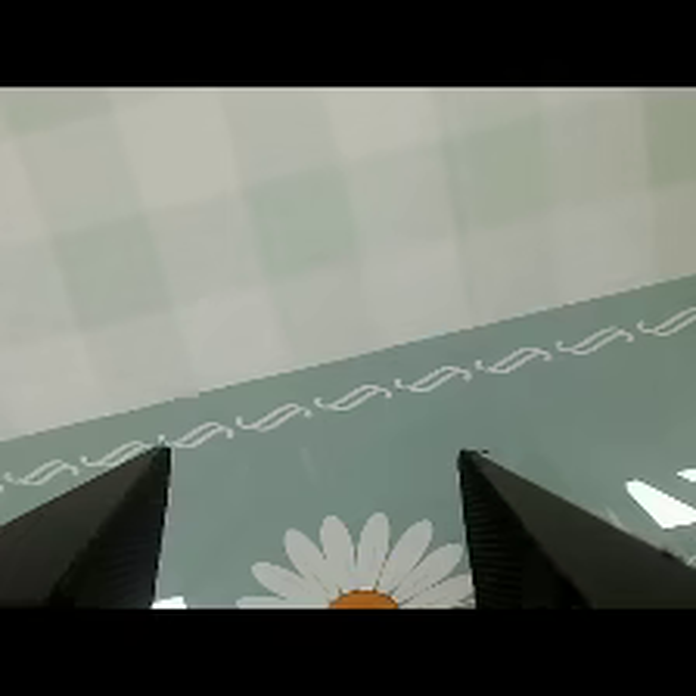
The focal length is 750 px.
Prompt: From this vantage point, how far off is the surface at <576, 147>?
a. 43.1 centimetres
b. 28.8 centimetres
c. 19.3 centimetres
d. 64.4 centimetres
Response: b

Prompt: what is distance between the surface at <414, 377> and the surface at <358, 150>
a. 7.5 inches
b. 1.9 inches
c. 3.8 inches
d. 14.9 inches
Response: c

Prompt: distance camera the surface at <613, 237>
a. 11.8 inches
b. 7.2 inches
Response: a

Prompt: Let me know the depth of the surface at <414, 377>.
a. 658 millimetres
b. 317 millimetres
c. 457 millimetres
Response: b

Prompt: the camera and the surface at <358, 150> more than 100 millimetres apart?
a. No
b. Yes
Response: b

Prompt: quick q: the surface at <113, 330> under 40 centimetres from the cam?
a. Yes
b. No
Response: a

